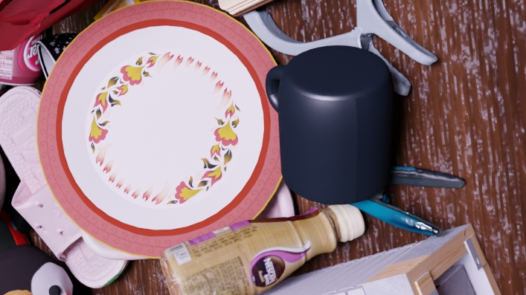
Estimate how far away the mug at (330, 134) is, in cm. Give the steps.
Edge pixels: (330, 46), (330, 205)
True size across the line of sight ≈ 12.3 cm
Apparent size = 205 - 46 = 159 px
Focal length ≈ 680 px
Distance = focal length × true size / apparent size = 680 × 12.3 / 159 = 52.6 cm
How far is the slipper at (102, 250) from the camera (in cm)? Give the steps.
Edge pixels: (91, 250), (293, 203)
True size across the line of sight ≈ 19.5 cm
Apparent size = √((293 - 91)² + (250 - 203)²) = 207 px
Distance = focal length × true size / apparent size = 680 × 19.5 / 207 = 64.1 cm
